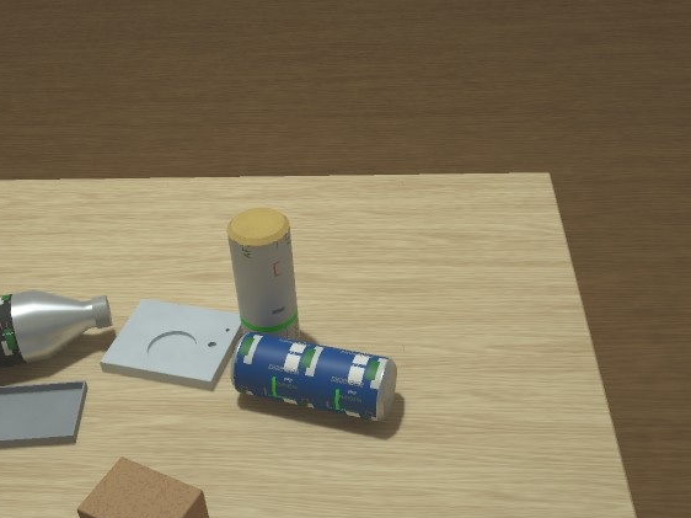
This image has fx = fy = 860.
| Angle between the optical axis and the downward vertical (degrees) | 53 |
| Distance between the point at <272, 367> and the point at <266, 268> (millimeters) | 82 |
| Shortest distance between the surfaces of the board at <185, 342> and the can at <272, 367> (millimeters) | 24 |
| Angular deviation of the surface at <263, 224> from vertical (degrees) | 90 |
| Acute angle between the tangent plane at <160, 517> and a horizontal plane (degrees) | 0 |
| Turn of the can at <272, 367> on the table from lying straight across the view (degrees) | 17 |
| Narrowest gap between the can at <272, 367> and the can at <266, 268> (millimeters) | 6 |
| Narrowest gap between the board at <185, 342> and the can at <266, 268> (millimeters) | 5 |
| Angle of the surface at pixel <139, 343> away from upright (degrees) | 90 |
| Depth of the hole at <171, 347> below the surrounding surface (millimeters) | 4 |
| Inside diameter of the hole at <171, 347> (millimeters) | 46 |
